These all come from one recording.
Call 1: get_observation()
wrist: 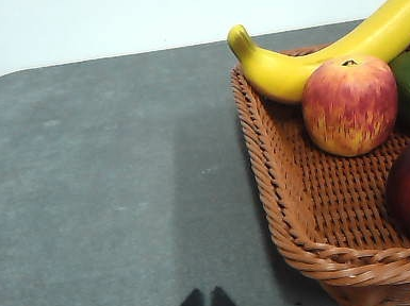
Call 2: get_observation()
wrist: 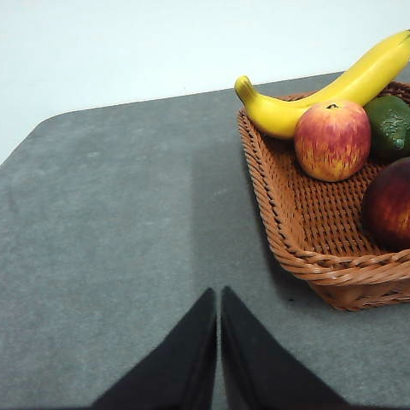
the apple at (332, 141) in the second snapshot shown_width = 6.9 cm.
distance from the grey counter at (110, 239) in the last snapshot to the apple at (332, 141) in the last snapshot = 22.1 cm.
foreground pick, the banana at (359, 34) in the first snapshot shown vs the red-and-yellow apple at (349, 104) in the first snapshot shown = The red-and-yellow apple.
